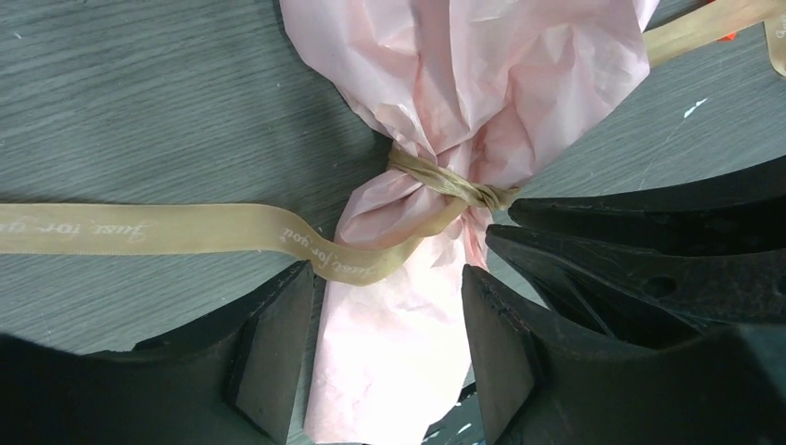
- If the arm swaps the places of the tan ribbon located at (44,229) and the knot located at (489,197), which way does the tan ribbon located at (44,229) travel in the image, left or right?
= right
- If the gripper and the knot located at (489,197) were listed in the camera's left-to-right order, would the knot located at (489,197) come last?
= yes
